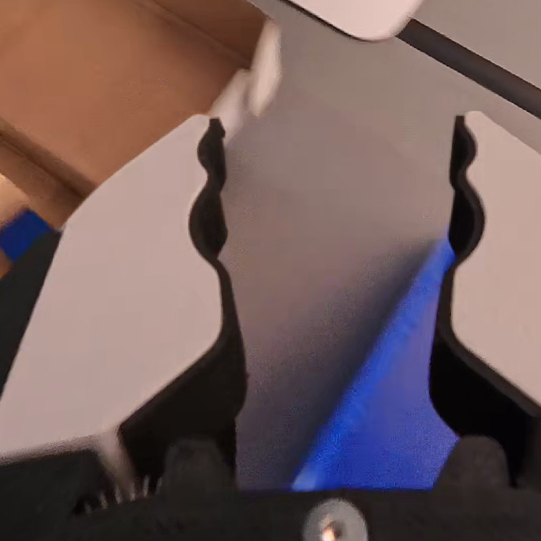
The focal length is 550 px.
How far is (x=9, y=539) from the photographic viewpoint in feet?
0.211

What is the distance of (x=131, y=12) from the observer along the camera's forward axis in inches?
12.06

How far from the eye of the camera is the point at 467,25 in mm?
388

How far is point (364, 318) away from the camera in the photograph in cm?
34.0

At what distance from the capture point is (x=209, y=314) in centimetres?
8.2

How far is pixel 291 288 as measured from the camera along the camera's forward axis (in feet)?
1.134

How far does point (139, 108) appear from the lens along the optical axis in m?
0.304

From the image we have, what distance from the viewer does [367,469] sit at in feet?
1.054
